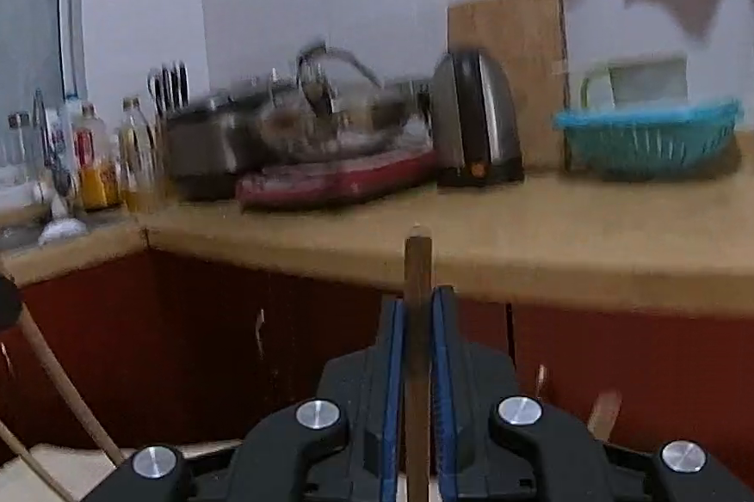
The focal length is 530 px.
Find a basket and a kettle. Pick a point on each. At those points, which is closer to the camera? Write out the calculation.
Basket: pixel (656, 140), depth: about 65.7 cm
Kettle: pixel (469, 94), depth: about 79.2 cm
Compare the depths: 65.7 < 79.2
Closer to the camera: basket
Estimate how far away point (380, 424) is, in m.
0.079
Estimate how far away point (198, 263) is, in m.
0.815
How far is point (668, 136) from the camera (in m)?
0.645
